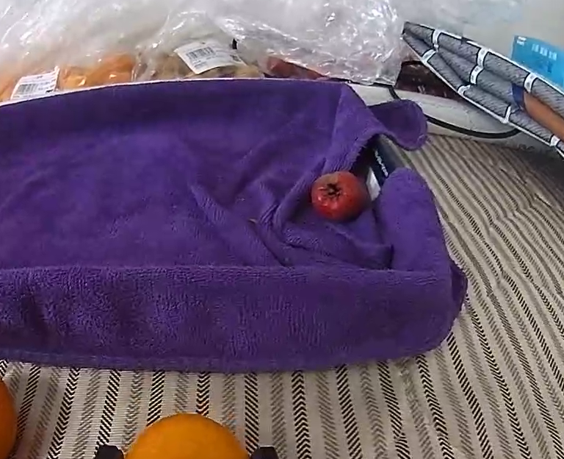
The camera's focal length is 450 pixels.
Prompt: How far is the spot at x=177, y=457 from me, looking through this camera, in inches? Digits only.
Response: 3.6

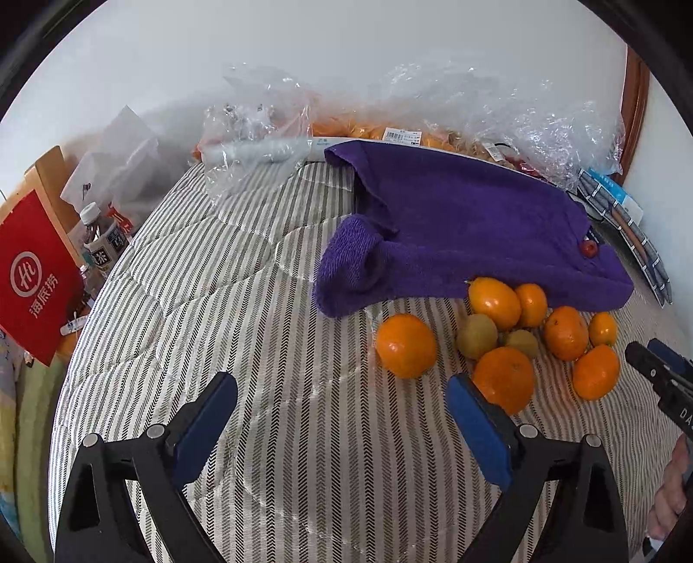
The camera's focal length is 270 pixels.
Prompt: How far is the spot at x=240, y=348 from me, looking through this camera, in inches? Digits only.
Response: 6.0

